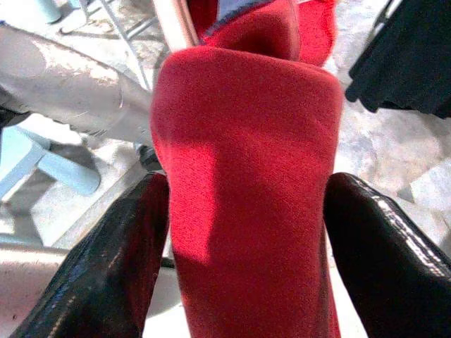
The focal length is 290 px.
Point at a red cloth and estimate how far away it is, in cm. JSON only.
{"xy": [247, 161], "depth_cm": 7.5}
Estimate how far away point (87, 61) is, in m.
0.33
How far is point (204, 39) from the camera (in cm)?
9.0
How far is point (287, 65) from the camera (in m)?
0.08
